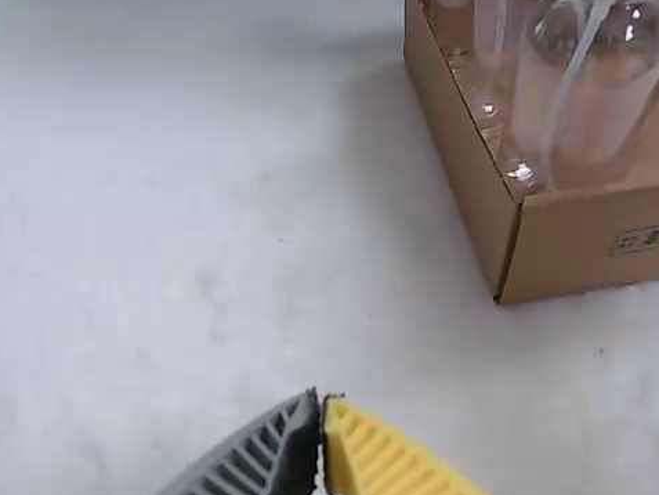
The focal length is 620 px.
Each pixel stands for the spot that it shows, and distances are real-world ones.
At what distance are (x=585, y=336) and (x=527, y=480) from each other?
7.0cm

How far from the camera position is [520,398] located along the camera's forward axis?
24.5 centimetres

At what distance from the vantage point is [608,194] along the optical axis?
235mm

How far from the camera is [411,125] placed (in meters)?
0.359

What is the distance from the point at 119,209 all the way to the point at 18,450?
13.1 centimetres

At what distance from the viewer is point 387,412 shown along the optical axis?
247 millimetres

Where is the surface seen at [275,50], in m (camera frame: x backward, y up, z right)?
(-0.416, 0.127, -0.035)

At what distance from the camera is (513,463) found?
9.01 inches

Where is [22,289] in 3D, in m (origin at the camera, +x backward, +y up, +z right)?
(-0.308, -0.021, -0.147)

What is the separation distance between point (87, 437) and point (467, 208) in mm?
195

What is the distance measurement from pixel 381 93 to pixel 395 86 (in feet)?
0.034

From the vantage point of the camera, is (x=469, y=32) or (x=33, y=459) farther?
(x=469, y=32)

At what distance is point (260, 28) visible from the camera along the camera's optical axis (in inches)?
17.12

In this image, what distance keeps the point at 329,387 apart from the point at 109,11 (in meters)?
0.348

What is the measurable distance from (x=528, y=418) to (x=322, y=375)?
0.085 m

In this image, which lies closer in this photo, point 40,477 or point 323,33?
point 40,477

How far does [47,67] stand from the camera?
0.430m

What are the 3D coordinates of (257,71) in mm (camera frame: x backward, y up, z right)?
(-404, 110, -45)

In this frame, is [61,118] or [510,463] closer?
[510,463]

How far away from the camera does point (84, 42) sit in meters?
0.446

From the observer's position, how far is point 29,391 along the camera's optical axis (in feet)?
0.892
